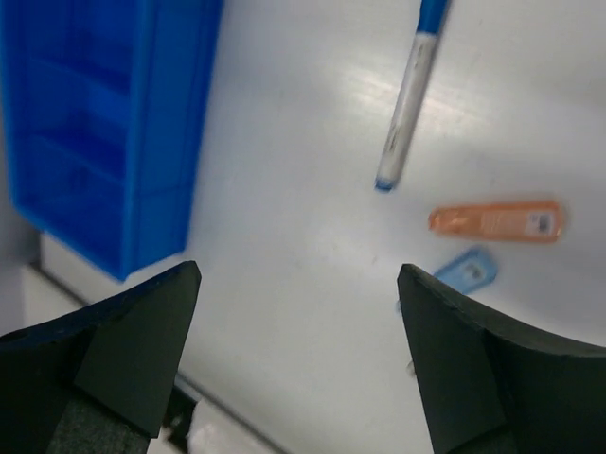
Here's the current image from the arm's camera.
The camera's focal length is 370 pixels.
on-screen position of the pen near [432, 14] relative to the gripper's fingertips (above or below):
above
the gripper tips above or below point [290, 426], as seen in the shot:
above
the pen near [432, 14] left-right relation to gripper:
right
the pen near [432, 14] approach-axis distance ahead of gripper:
18.1 centimetres
